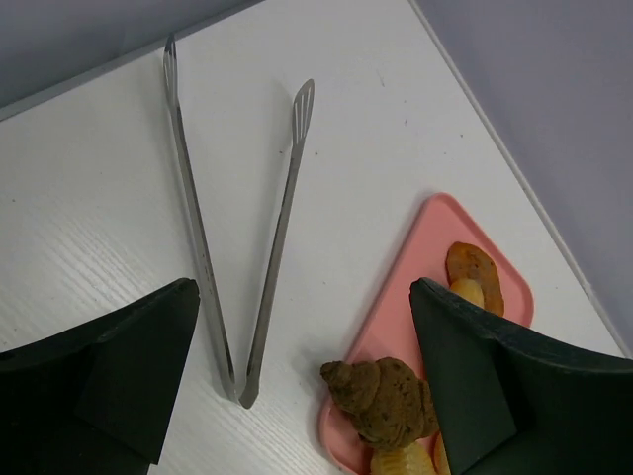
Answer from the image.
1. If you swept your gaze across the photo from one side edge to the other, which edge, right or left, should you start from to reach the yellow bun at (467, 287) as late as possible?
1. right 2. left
2. left
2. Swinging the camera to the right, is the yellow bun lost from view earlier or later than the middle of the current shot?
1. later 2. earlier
1. later
